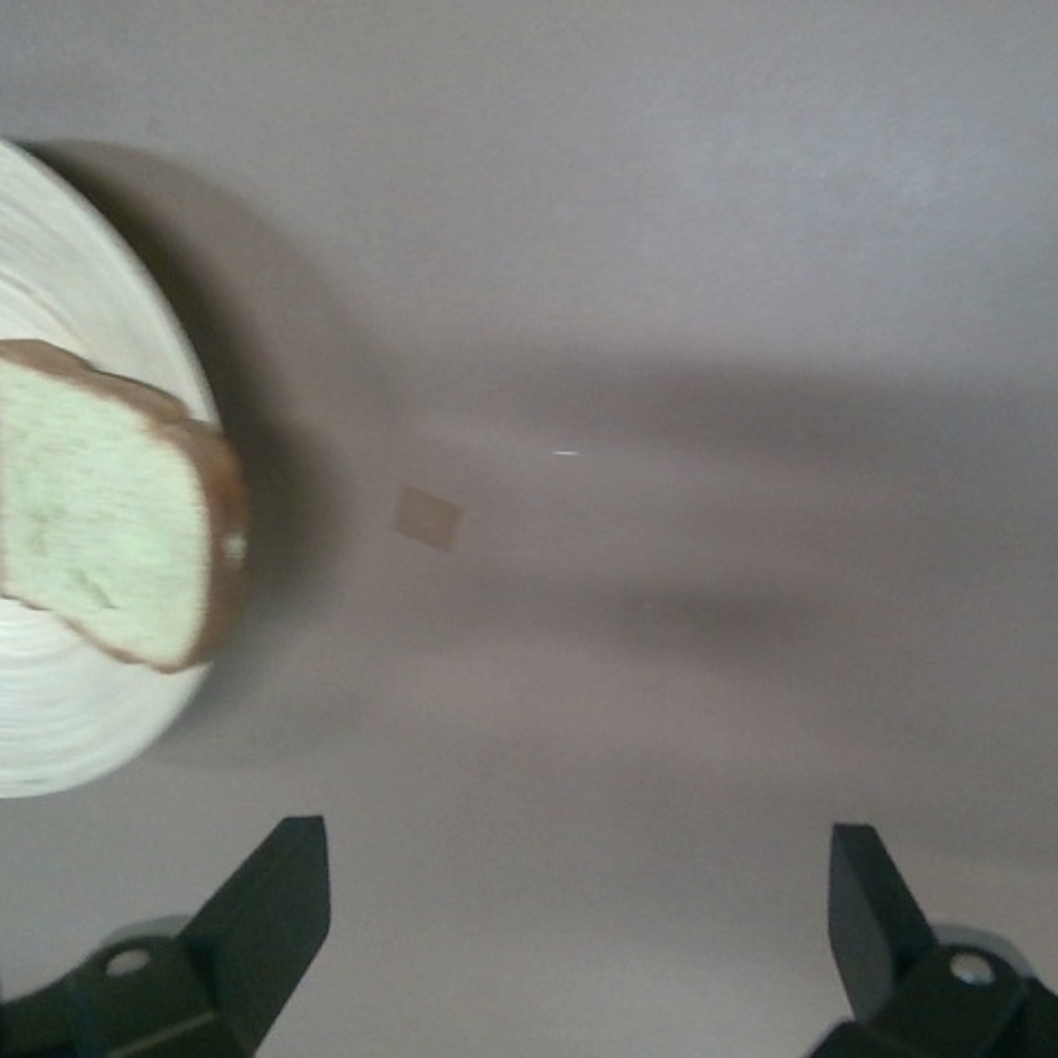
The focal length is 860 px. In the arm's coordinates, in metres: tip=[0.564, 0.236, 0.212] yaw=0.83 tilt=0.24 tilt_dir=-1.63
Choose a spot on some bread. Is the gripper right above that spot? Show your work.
Bread: at (120, 523)
Going straight down, the gripper lands at: (704, 543)
Error right in the image ~ -0.245 m
Error up in the image ~ 0.010 m
Image right, in the arm's axes = (cos(yaw), sin(yaw)) = (cos(0.83), sin(0.83)) = (0.675, 0.738)
Image up, in the arm's axes = (-sin(yaw), cos(yaw)) = (-0.738, 0.675)
Move = error right * image right + error up * image up = -0.245 * (0.675, 0.738) + 0.010 * (-0.738, 0.675) = (-0.173, -0.174) m
Goal = tip + move = (0.564, 0.236) + (-0.173, -0.174) = (0.391, 0.062) m
Length of the move = sqrt((-0.173)**2 + (-0.174)**2) = 0.245 m
Lined up (within 0.02 m)? 0.245 >= 0.02, so no
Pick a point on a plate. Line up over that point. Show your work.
Plate: at (36, 715)
Going straight down, the gripper lands at: (704, 543)
Error right in the image ~ -0.332 m
Error up in the image ~ -0.098 m
Image right, in the arm's axes = (cos(yaw), sin(yaw)) = (cos(0.83), sin(0.83)) = (0.675, 0.738)
Image up, in the arm's axes = (-sin(yaw), cos(yaw)) = (-0.738, 0.675)
Move = error right * image right + error up * image up = -0.332 * (0.675, 0.738) + (-0.098) * (-0.738, 0.675) = (-0.152, -0.311) m
Goal = tip + move = (0.564, 0.236) + (-0.152, -0.311) = (0.412, -0.075) m
Length of the move = sqrt((-0.152)**2 + (-0.311)**2) = 0.346 m
Already lined up (within 0.02 m)? 0.346 >= 0.02, so no
